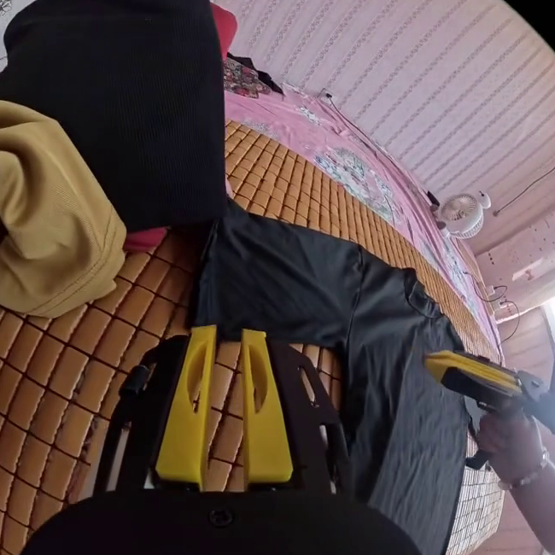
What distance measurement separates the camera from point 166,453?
0.164 ft

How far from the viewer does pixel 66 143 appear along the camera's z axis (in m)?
0.098

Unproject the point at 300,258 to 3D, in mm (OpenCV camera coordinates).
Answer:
(31, -25, 318)

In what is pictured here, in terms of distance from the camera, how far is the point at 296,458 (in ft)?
0.186

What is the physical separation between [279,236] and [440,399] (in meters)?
0.428

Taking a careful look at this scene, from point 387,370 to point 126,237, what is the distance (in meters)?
0.358

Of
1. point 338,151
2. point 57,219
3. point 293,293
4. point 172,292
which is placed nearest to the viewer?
point 57,219

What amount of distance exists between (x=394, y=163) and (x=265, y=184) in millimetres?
1146

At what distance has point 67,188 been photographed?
0.097 meters

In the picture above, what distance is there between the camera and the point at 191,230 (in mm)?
252

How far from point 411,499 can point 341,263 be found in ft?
1.239

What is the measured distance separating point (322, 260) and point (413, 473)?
0.349 metres

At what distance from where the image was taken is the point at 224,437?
16.1 cm

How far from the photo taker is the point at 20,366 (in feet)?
0.336

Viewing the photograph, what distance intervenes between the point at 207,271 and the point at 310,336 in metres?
0.131

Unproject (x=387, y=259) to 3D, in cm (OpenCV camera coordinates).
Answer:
(23.1, -4.3, 49.2)

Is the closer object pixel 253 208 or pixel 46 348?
pixel 46 348

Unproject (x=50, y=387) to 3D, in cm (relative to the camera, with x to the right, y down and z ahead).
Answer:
(-16.3, 7.2, 10.9)

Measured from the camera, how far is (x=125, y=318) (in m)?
0.167

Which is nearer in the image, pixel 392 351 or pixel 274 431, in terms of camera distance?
pixel 274 431

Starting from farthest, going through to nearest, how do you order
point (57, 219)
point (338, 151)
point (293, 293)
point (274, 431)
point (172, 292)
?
point (338, 151)
point (293, 293)
point (172, 292)
point (57, 219)
point (274, 431)

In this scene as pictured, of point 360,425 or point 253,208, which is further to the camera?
point 253,208

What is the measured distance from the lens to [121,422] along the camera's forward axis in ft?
0.182
